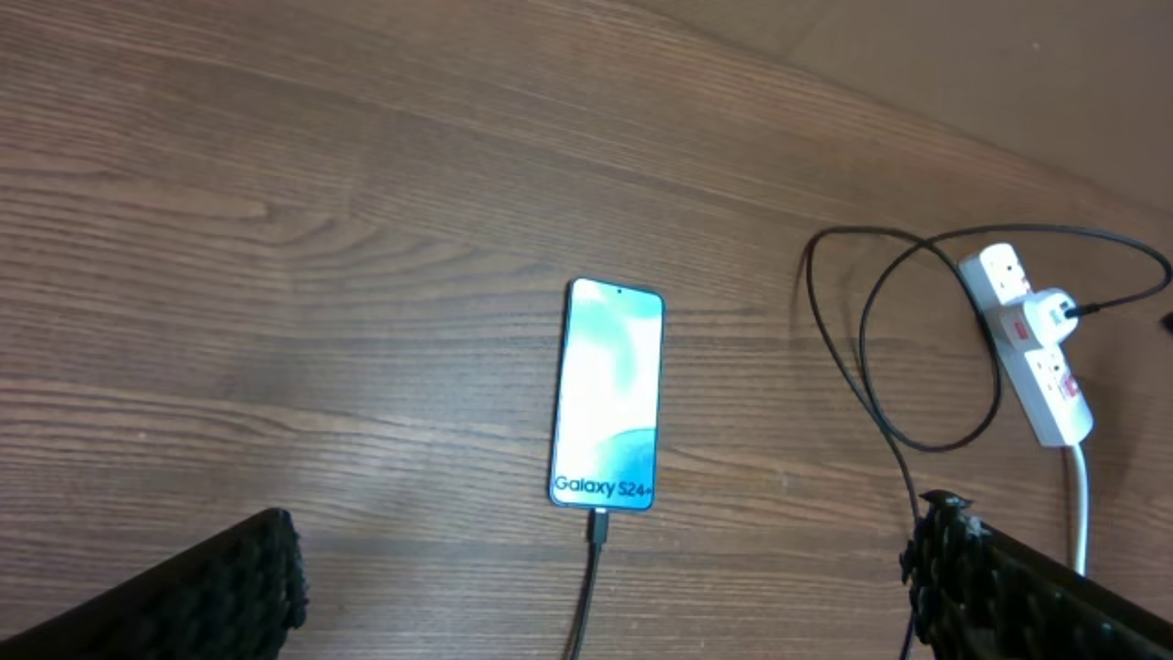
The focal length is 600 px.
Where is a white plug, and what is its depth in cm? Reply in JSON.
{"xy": [1029, 319], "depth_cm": 54.6}
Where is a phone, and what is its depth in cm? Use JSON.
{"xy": [613, 338], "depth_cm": 42.9}
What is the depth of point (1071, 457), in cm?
60.5
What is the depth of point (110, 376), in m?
0.320
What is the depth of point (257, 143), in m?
0.376
